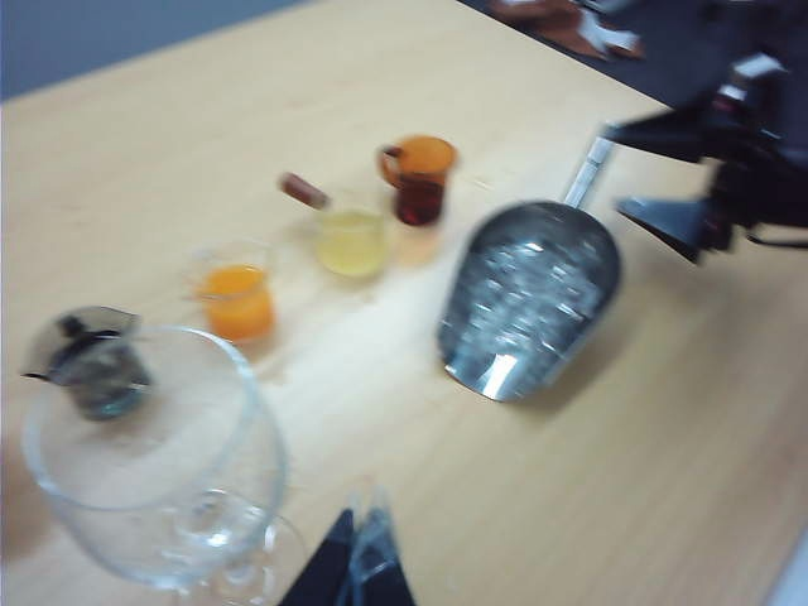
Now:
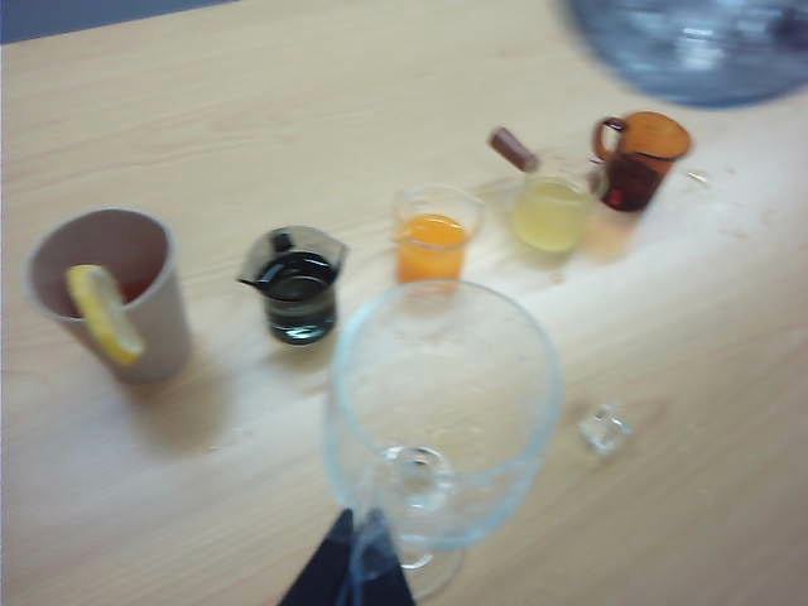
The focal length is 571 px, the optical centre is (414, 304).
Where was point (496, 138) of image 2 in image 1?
[288, 184]
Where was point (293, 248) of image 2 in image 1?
[86, 328]
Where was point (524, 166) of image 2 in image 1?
[316, 204]
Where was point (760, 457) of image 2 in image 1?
[565, 414]
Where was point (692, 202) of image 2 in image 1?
[479, 205]
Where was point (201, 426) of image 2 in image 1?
[21, 530]
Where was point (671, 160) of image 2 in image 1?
[443, 174]
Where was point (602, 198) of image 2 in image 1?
[400, 218]
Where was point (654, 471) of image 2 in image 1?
[477, 451]
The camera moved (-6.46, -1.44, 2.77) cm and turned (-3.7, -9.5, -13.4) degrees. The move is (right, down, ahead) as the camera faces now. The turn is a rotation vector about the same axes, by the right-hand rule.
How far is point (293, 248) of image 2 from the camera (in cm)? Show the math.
Match in image 1: (86, 328)
Lens distortion: small
Without the rotation = (86, 328) rotated by (3.7, 9.5, 13.4) degrees = (208, 230)
Shift in x = 208 - 293 = -85 px
Pixels from centre = 208 - 414 = -206 px
Depth = (focal length * move right - pixels from centre * move ahead) / shift = (571 * (-6.46) - (-206) * 2.77) / (-85) = (-3688.66 - (-570.62)) / (-85) = -3118.04 / (-85) = 36.7 cm
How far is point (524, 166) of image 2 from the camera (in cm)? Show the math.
Match in image 1: (316, 204)
Lens distortion: small
Without the rotation = (316, 204) rotated by (3.7, 9.5, 13.4) degrees = (440, 158)
Shift in x = 440 - 524 = -84 px
Pixels from centre = 440 - 414 = 26 px
Depth = (focal length * move right - pixels from centre * move ahead) / shift = (571 * (-6.46) - 26 * 2.77) / (-84) = (-3688.66 - 72.02) / (-84) = -3760.68 / (-84) = 44.8 cm
